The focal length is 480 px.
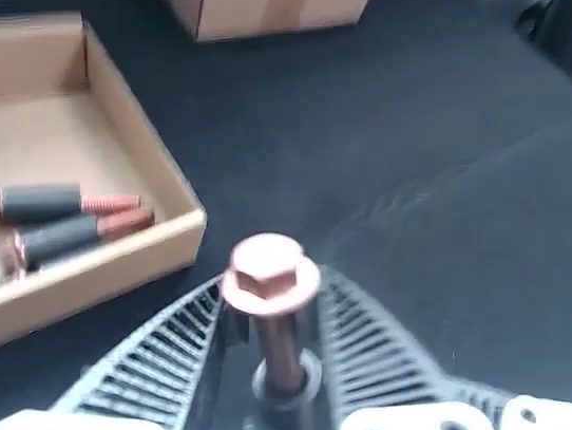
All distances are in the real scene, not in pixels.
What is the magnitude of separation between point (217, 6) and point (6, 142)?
0.567 ft

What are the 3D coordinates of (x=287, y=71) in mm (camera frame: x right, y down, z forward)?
(1, -110, 365)

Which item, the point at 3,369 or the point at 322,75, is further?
the point at 322,75

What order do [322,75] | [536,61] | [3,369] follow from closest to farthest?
1. [3,369]
2. [322,75]
3. [536,61]

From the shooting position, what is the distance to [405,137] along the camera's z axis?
37.4 cm

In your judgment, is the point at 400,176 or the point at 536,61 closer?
the point at 400,176

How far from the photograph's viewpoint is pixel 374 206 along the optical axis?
1.028 ft

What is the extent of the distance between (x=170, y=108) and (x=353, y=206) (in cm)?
12.9

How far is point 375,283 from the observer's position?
0.28m

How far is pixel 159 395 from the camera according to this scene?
0.284 ft

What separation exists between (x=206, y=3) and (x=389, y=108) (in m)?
0.16

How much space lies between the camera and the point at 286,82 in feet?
1.17

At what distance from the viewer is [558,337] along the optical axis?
30.5 centimetres

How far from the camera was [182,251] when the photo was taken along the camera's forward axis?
218 mm

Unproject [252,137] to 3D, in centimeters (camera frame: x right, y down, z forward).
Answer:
(-2.1, -4.9, 30.6)

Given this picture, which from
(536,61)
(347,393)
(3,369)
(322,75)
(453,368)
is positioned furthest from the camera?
(536,61)

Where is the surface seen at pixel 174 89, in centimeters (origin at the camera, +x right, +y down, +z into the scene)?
(-7.1, -8.0, 30.6)

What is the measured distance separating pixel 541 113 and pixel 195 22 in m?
0.34

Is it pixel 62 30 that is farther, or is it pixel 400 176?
pixel 400 176

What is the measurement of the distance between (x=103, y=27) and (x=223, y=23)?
0.08m

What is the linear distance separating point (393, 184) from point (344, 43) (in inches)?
6.23

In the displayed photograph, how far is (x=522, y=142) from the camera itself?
16.84 inches

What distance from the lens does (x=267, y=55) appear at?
14.48 inches
